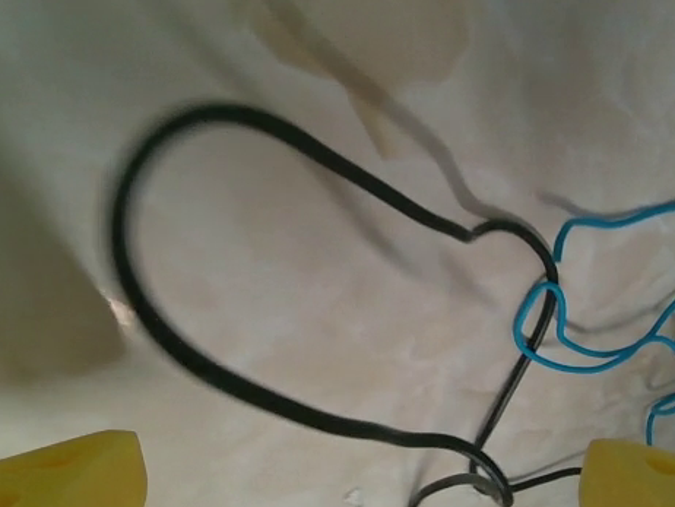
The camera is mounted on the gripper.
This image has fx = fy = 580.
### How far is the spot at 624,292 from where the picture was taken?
15.9cm from the camera.

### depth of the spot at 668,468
That's 7.7cm.

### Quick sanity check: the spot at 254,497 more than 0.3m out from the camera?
No.

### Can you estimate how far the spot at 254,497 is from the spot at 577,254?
Straight line: 9.9cm.

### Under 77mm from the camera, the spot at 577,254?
No.

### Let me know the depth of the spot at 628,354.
The camera is 17.0cm from the spot at 628,354.

